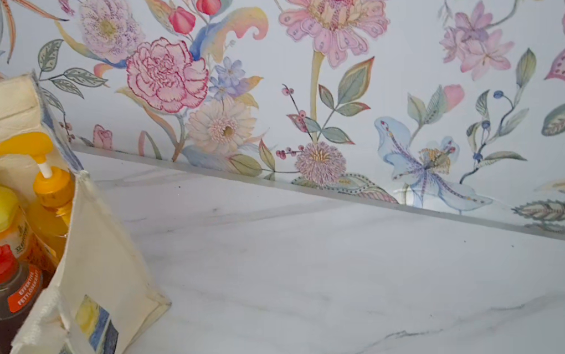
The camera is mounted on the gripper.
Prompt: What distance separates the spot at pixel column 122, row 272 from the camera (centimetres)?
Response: 37cm

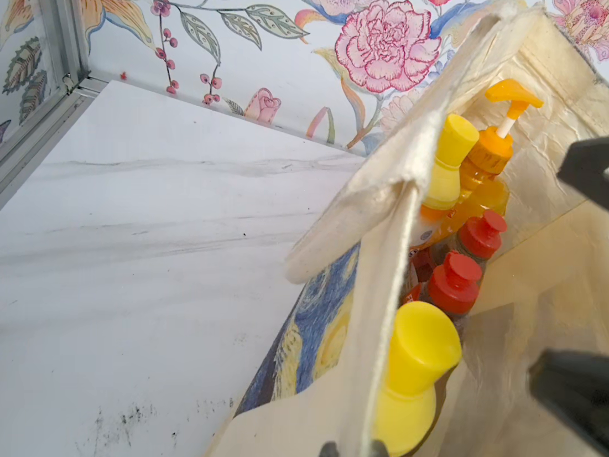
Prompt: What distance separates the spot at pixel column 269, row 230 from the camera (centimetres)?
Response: 48cm

